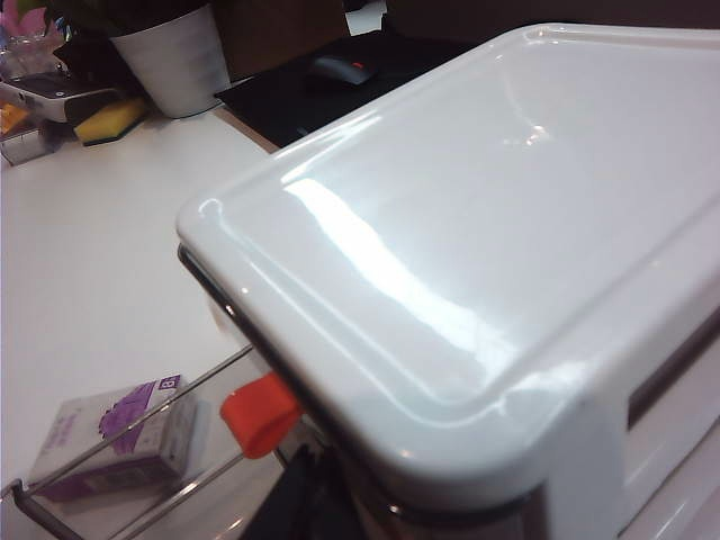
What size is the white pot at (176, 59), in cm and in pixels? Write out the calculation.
Actual size ≈ 13.0 cm
Edge pixels: (140, 80), (221, 51)
Size in pixels = √((221 − 140)² + (80 − 51)²) = 86 px
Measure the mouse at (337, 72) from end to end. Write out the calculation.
Actual size ≈ 9.2 cm
Edge pixels: (306, 72), (376, 72)
Size in pixels = 376 − 306 = 70 px
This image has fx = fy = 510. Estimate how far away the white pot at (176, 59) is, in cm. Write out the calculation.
Depth = focal length × actual size / size in pixels = 510 × 13.0 / 86 = 77.1 cm
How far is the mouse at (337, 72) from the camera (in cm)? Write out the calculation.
Depth = focal length × actual size / size in pixels = 510 × 9.2 / 70 = 67.0 cm
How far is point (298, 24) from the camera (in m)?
0.85
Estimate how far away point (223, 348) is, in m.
0.35
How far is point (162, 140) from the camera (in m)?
0.74
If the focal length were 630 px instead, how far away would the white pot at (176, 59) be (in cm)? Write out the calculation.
Depth = focal length × actual size / size in pixels = 630 × 13.0 / 86 = 95.2 cm
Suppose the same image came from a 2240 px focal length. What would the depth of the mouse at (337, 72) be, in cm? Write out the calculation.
Depth = focal length × actual size / size in pixels = 2240 × 9.2 / 70 = 294.4 cm
